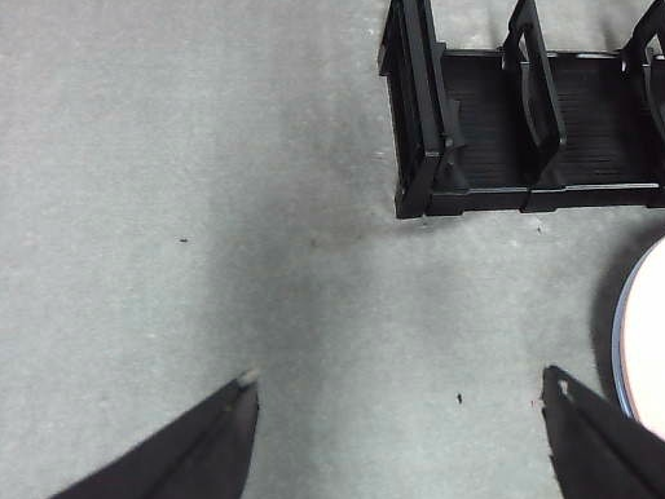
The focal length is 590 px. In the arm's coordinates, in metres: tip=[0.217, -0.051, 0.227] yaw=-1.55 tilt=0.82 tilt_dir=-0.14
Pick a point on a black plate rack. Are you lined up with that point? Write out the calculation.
Black plate rack: at (519, 126)
Spot straight below the gripper: (339, 475)
Gap right in the image ≈ 0.112 m
Gap up in the image ≈ 0.221 m
Image right, in the arm's axes = (cos(yaw), sin(yaw)) = (cos(-1.55), sin(-1.55)) = (0.021, -1.000)
Image up, in the arm's axes = (-sin(yaw), cos(yaw)) = (1.000, 0.021)
Move = gap right × image right + gap up × image up = 0.112 × (0.021, -1.000) + 0.221 × (1.000, 0.021) = (0.223, -0.107) m
Target = tip + move = (0.217, -0.051) + (0.223, -0.107) = (0.440, -0.158) m
Distance to move = √(0.223² + (-0.107)²) = 0.247 m
Lined up (within 0.02 m)? 0.247 ≥ 0.02, so no
